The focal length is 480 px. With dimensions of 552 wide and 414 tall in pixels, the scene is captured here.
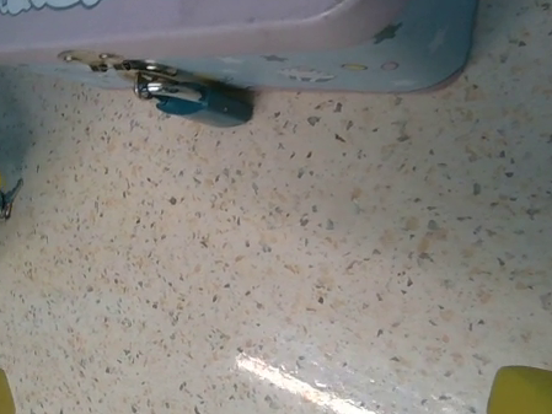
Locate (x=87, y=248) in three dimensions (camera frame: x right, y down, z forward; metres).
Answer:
(-0.093, 0.021, 0.231)

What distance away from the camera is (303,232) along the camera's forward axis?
16.8 cm

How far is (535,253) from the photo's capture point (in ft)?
0.43

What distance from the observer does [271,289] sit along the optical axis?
0.573 feet

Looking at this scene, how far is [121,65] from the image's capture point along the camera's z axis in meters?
0.13

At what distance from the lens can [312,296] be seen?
0.17 meters

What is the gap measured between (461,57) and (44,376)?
248mm

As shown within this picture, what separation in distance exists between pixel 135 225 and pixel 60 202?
5.8cm

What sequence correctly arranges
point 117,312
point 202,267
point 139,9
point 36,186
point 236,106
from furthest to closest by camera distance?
point 36,186, point 117,312, point 202,267, point 236,106, point 139,9

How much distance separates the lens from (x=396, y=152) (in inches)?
5.94

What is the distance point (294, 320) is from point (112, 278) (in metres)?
0.10

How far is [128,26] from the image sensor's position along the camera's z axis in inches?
4.22

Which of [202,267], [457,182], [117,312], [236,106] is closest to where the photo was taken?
[457,182]

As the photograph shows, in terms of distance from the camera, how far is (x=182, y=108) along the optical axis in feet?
0.53

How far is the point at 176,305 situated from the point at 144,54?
0.11 metres

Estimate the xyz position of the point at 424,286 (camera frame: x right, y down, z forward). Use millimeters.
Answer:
(44, 24, 146)

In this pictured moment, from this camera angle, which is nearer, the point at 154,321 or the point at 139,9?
the point at 139,9

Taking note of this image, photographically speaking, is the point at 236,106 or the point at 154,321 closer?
the point at 236,106

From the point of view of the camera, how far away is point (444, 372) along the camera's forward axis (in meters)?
0.14

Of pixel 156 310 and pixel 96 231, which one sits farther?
pixel 96 231

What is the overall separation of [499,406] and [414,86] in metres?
0.09

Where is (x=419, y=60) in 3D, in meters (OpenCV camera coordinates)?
(0.034, -0.035, 0.118)

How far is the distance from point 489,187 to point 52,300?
216 mm
